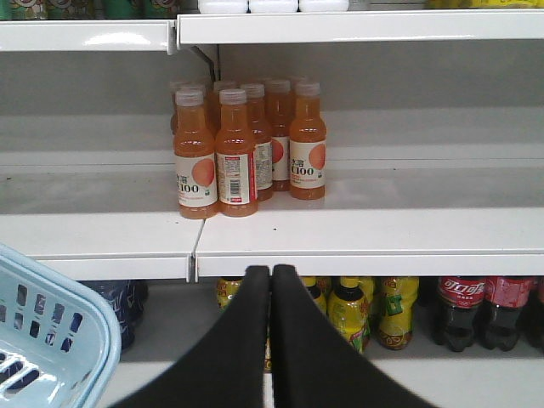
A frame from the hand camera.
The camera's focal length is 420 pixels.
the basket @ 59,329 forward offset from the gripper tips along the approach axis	19.7 centimeters
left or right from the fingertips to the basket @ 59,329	left
